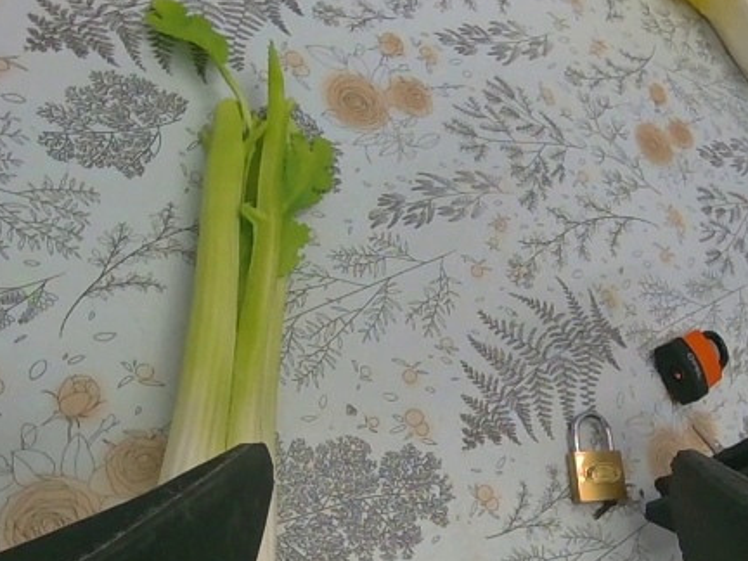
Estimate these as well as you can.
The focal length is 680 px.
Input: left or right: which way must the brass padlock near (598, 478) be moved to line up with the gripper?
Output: left
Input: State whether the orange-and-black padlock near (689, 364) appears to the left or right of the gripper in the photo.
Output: right
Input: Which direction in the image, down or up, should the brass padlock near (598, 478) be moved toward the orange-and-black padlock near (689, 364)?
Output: up
